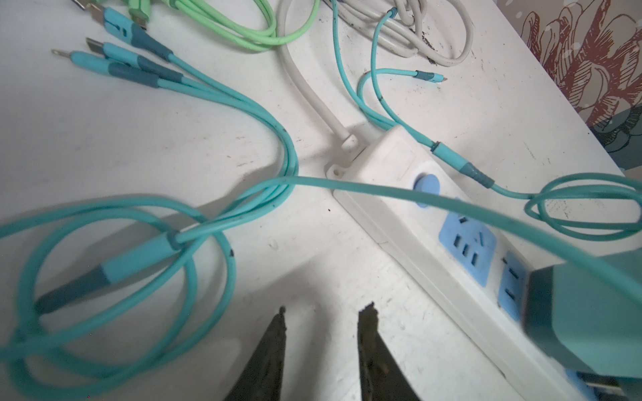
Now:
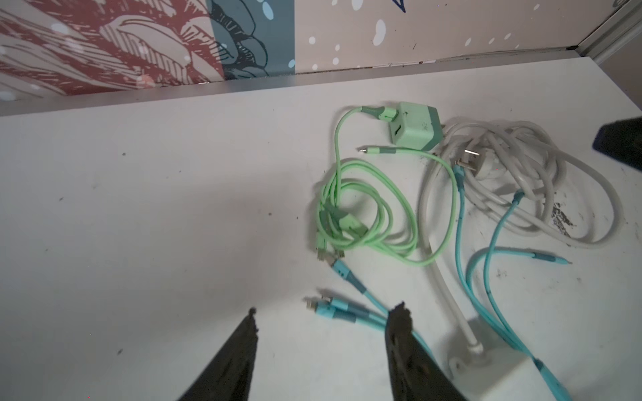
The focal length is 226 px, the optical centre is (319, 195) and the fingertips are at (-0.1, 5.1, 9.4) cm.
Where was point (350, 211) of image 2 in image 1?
out of view
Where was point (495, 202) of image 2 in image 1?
[372, 17]
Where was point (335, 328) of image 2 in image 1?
[120, 92]
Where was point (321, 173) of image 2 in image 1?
out of view
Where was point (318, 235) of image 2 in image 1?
out of view
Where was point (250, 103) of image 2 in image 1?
out of view
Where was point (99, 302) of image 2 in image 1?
out of view
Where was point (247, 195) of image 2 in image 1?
out of view
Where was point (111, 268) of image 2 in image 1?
out of view
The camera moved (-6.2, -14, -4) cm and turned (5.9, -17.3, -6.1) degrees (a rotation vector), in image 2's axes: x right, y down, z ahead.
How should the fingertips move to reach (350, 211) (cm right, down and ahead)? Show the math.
Same point in image 1: out of view, so can't triangulate
Depth: about 21.1 cm
Right of the camera = (x - centre x) * depth / focal length = (350 - 319) * 21.1 / 226 = 2.9 cm
Down from the camera = (y - centre y) * depth / focal length = (211 - 195) * 21.1 / 226 = 1.5 cm
From the fingertips = (right, down, depth) - fingertips = (2.9, 1.5, 21.1) - (-0.1, 5.1, 9.4) = (3.0, -3.6, 11.7) cm
Between the fingers? no
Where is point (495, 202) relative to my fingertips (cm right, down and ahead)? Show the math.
Same point in image 1: (372, 17)
Lens distortion: small
With the camera's turn undone = (372, 17) rotated by (-5.9, 17.3, 6.1) degrees = (464, 42)
Disparity in y = 42 - 202 = -160 px
Pixels from centre = 42 - 195 = -153 px
Depth = (focal length * move down - pixels from centre * move ahead) / disparity = (226 * (-14) - (-153) * (-4)) / (-160) = (-3164 - 612) / (-160) = -3776 / (-160) = 23.6 cm
Right of the camera = (x - centre x) * depth / focal length = (495 - 319) * 23.6 / 226 = 18.4 cm
Down from the camera = (y - centre y) * depth / focal length = (202 - 195) * 23.6 / 226 = 0.7 cm
From the fingertips = (right, down, depth) - fingertips = (18.4, 0.7, 23.6) - (-0.1, 5.1, 9.4) = (18.5, -4.4, 14.2) cm
Between the fingers? no
